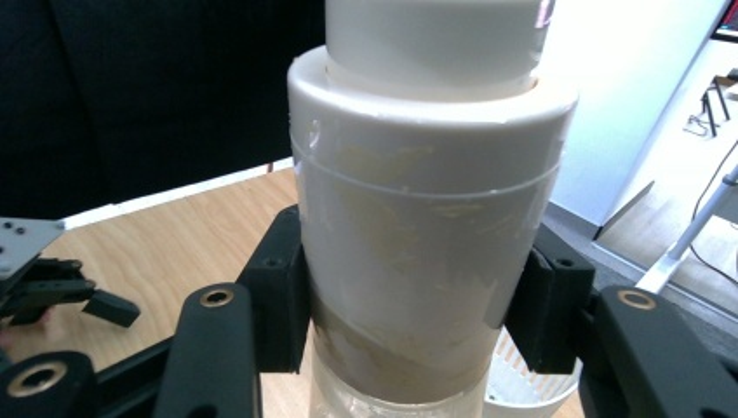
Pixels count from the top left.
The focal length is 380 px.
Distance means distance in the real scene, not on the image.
**Question:** Distance between the spot at <270, 126> and the spot at <150, 117> please
No need to be exact. Reply in plain English.
**Answer:** The real-world distance between the spot at <270, 126> and the spot at <150, 117> is approximately 42 centimeters.

**Question:** Is the spot at <150, 117> more distant from the camera than 200 centimeters?
**Answer:** Nope.

**Question:** The spot at <166, 248> vs the spot at <270, 126>: is the first one farther from the camera?
**Answer:** Nope.

